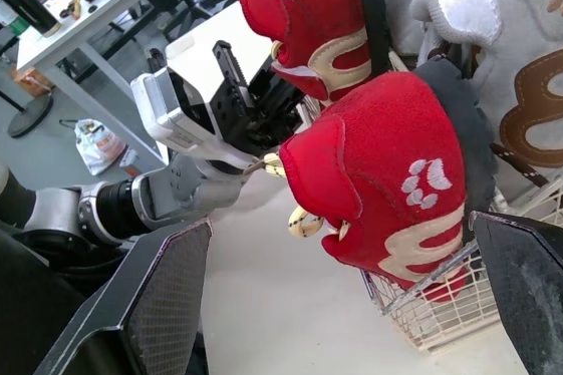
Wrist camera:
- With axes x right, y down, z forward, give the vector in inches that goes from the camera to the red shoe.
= [0.8, -0.6, 5.2]
